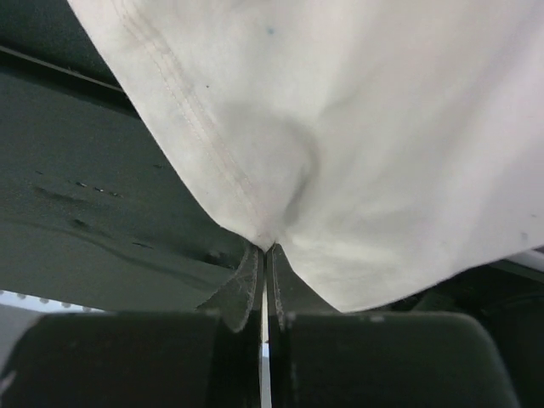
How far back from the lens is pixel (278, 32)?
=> 11.2 cm
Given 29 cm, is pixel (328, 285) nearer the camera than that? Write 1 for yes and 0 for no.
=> 1
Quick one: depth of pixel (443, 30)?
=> 11.2 cm
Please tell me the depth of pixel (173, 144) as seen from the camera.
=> 12.6 cm
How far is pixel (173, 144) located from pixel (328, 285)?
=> 10.1 cm
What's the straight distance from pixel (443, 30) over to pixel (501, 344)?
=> 14.7 cm
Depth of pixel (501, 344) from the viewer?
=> 16.1 cm
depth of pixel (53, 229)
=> 15.1 cm
